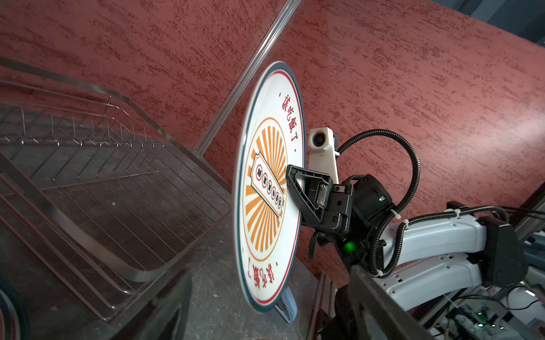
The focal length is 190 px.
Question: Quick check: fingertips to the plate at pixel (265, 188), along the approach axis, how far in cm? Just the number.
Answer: 7.5

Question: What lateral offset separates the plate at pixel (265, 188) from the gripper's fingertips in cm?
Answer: left: 0.2

